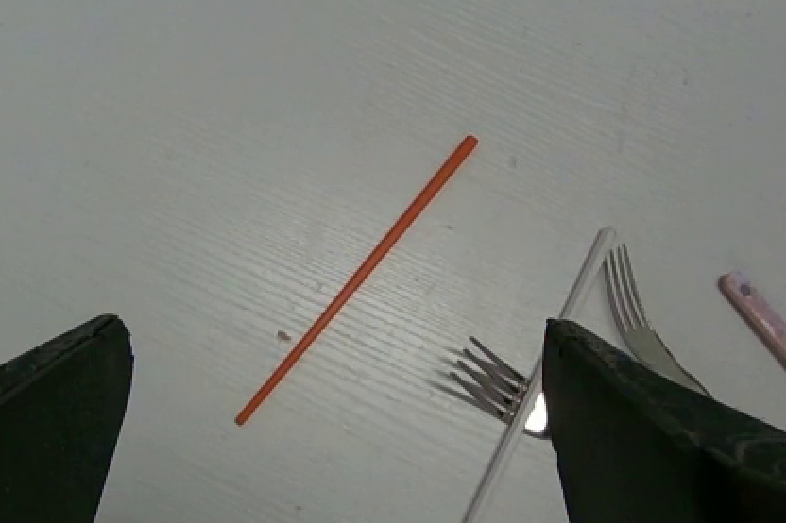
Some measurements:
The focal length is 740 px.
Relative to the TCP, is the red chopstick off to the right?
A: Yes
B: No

A

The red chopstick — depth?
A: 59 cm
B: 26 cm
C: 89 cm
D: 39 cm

D

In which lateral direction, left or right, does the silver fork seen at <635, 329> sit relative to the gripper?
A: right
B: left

A

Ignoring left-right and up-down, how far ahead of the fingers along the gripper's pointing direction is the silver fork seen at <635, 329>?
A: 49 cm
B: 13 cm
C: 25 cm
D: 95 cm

B

